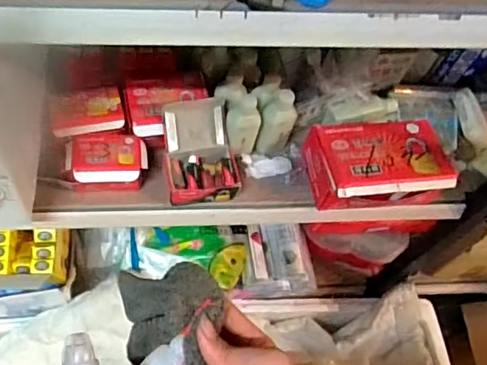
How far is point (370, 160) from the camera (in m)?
0.692
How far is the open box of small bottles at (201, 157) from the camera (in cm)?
70.7
